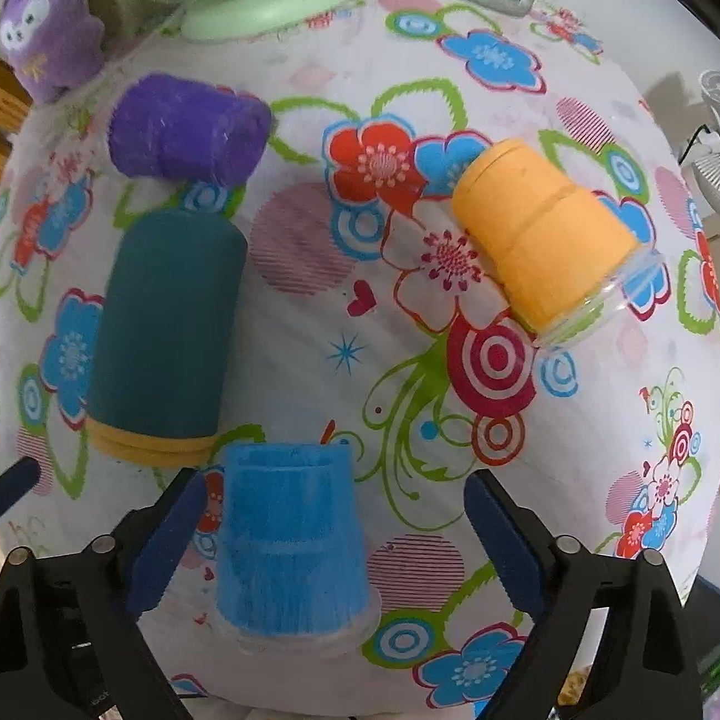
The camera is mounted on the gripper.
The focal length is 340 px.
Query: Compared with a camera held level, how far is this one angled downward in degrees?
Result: 87
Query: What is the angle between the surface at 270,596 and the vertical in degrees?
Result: 68
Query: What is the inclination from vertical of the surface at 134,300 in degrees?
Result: 86
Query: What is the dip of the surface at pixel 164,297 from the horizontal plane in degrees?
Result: 23
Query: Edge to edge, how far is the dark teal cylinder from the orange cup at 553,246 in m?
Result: 0.093
